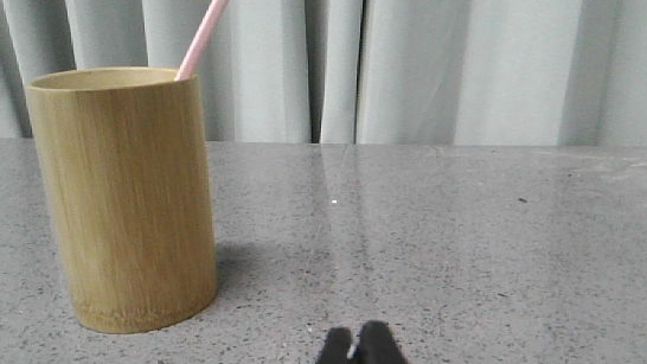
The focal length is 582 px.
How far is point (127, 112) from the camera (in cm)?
26.9
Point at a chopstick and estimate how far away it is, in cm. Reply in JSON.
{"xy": [218, 5], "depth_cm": 30.4}
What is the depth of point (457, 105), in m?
0.707
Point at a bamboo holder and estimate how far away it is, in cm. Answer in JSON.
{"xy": [127, 197], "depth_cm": 28.2}
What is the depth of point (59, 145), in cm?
27.2
